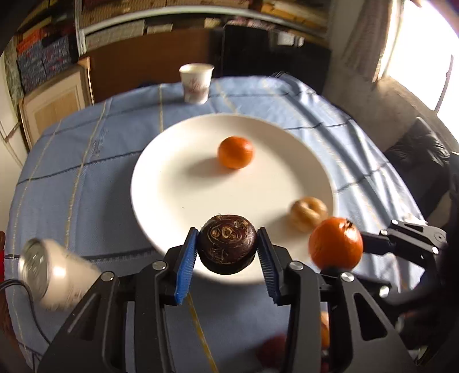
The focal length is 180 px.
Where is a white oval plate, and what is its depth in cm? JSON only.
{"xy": [180, 185], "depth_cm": 22.2}
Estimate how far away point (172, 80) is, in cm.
97.0
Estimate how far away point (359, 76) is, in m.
0.91
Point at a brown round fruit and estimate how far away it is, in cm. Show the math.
Position in the image: (227, 248)
Edge pixels: (197, 244), (255, 244)
Span in the image = 255 - 197 = 58 px
Physical span: about 3.6 cm
Depth = focal length * physical span / span in the image = 180 * 3.6 / 58 = 11.2 cm
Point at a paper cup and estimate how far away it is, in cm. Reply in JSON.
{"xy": [195, 75], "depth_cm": 30.6}
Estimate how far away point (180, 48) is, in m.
0.82
